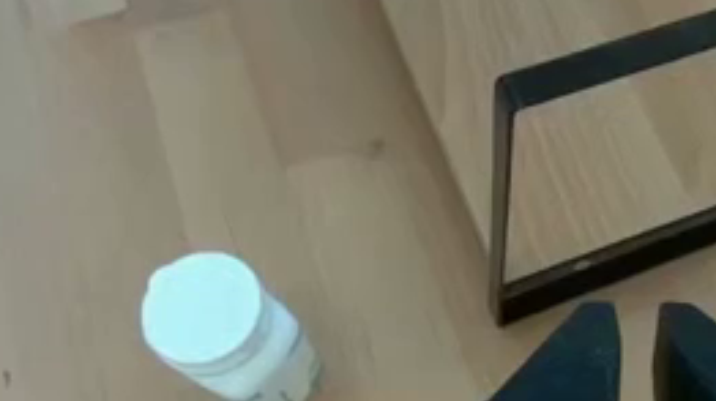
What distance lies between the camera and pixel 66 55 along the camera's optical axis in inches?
18.45

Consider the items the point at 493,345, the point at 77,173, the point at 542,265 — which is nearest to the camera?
the point at 542,265

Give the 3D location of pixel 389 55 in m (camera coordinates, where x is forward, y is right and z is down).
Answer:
(0.450, 0.017, -0.073)

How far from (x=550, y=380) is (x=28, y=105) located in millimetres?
419

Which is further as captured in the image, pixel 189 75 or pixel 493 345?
pixel 189 75

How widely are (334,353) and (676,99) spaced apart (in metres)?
0.185

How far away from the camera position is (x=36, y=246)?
424mm

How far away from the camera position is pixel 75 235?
0.425 metres

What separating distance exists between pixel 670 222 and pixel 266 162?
0.189m

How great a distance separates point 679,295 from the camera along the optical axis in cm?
37.7

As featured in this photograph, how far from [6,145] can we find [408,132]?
0.183 meters

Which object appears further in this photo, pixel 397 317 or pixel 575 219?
pixel 397 317

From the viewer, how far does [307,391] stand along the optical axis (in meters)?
0.373

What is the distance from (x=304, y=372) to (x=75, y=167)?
0.517 feet

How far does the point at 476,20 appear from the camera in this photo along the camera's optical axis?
1.322 ft

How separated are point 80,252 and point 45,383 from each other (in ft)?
0.190

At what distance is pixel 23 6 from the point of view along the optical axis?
1.588 ft

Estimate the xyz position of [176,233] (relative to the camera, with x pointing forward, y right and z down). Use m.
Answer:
(0.419, -0.077, 0.014)

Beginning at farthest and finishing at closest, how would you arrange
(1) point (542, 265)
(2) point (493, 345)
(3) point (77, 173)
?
(3) point (77, 173), (2) point (493, 345), (1) point (542, 265)

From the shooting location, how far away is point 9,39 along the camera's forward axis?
476 mm

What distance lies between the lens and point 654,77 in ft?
1.240

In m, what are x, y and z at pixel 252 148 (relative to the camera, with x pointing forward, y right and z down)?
(0.435, -0.046, -0.024)

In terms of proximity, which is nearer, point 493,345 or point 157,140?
point 493,345
